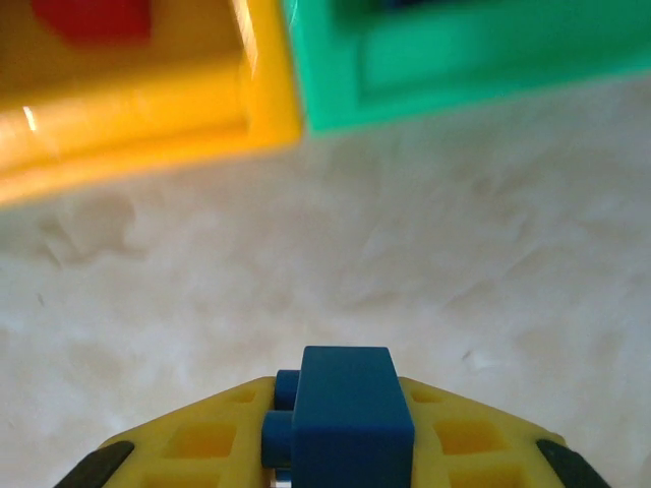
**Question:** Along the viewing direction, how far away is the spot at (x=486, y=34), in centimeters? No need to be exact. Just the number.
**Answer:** 11

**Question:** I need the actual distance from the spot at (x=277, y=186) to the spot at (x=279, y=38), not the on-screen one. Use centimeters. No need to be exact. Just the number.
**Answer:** 6

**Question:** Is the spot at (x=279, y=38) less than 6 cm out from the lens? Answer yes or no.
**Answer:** No.

